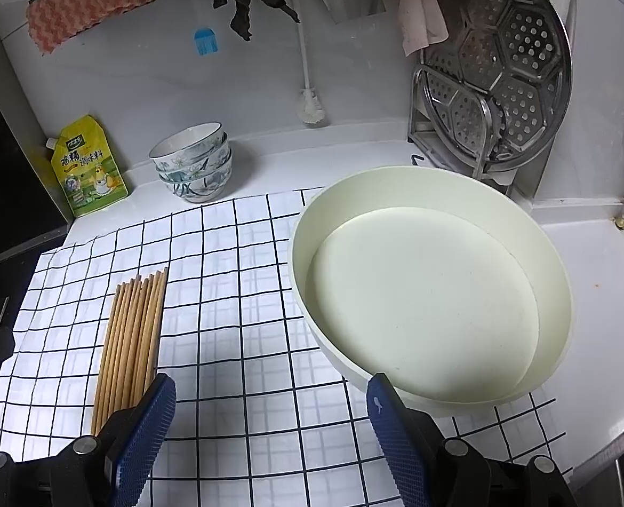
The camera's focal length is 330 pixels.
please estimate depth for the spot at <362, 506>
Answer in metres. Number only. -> 0.204
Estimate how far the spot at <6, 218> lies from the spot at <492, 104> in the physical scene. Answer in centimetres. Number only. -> 83.5
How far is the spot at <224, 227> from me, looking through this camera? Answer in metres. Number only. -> 0.437
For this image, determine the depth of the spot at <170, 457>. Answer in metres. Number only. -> 0.235
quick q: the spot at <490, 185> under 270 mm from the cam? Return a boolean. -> false
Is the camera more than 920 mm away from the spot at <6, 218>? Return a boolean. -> false
